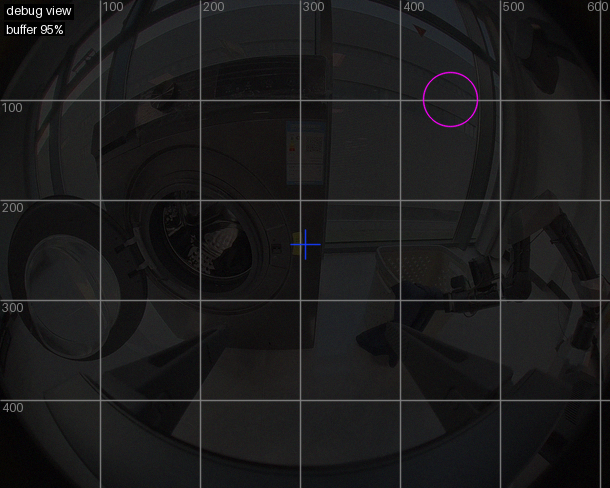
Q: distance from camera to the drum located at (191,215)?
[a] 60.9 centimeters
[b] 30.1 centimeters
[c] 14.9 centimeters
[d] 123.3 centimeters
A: [a]
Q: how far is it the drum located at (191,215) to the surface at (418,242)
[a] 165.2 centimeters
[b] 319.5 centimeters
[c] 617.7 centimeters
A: [a]
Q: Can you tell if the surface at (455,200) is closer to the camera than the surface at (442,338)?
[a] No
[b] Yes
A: [a]
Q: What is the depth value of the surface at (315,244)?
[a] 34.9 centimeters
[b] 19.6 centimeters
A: [a]
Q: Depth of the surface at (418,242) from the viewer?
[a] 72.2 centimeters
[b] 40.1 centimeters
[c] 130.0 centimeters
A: [c]
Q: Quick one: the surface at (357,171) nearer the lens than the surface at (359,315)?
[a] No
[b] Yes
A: [a]
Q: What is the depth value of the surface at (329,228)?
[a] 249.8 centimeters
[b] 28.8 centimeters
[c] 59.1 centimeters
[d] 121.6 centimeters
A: [d]
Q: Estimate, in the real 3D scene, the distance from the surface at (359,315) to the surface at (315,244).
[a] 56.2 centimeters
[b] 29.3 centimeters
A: [a]
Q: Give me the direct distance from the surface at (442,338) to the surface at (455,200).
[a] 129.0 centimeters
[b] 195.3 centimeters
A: [a]
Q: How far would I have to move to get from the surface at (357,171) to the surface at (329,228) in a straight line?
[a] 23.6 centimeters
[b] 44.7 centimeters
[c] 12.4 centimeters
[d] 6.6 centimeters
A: [b]
